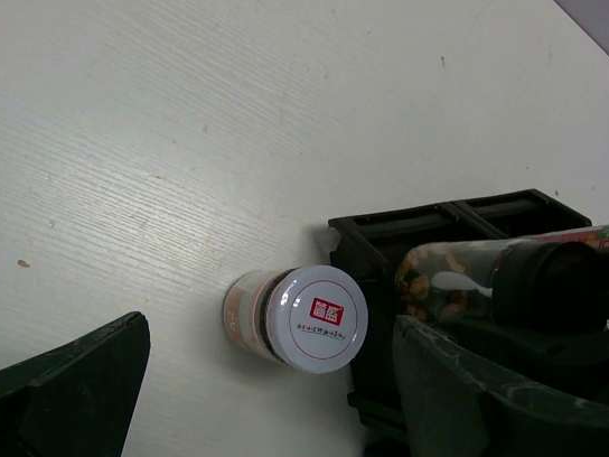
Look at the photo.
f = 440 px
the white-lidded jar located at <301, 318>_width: 0.054 meters
